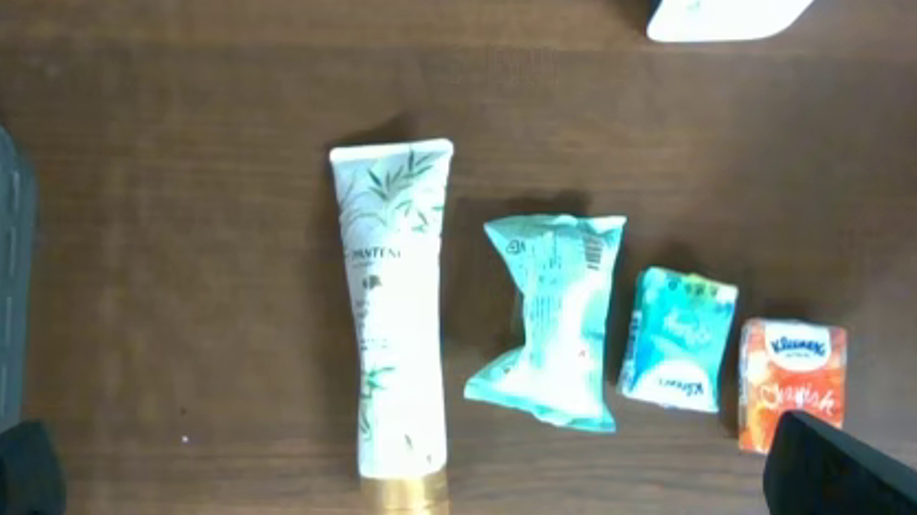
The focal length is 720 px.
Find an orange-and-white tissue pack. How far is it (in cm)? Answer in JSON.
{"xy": [792, 384], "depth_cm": 40.7}
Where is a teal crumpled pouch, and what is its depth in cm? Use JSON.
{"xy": [550, 346], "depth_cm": 38.4}
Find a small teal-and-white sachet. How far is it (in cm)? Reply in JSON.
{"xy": [680, 342], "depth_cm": 40.0}
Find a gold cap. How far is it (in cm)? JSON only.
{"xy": [405, 502], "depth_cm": 37.8}
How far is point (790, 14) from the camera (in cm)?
42.7
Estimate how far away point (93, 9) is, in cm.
45.3
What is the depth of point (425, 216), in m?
0.40
